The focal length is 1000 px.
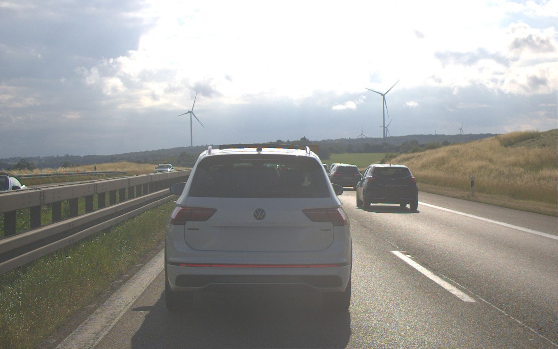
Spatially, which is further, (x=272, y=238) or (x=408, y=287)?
(x=408, y=287)

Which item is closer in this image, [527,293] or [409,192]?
[527,293]

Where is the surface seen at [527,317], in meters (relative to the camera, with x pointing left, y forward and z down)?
(-2.47, 9.82, 1.44)

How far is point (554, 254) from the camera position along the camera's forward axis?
664 inches

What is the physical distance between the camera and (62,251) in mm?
11581

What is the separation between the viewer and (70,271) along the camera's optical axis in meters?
10.7

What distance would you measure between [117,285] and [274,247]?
12.2ft

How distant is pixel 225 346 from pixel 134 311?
189cm

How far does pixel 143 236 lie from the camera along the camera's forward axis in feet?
54.2

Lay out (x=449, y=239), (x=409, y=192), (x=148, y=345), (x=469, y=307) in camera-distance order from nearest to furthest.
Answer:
(x=148, y=345), (x=469, y=307), (x=449, y=239), (x=409, y=192)

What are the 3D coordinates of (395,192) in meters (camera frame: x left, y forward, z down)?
(-3.70, 31.07, 0.67)

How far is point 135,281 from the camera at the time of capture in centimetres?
1245

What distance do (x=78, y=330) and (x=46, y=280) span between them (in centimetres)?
105

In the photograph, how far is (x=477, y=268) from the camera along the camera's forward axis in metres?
14.3

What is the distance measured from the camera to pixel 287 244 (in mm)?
8889

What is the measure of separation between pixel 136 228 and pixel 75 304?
6200mm

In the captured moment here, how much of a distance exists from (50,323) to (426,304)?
4014 millimetres

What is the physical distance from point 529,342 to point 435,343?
0.79 meters

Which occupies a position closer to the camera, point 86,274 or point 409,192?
point 86,274

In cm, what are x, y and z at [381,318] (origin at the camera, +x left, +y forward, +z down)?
(-102, 971, 142)

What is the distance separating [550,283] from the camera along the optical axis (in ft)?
41.7

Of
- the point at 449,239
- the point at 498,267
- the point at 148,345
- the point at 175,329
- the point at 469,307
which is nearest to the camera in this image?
the point at 148,345

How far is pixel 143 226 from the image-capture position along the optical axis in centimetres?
1710
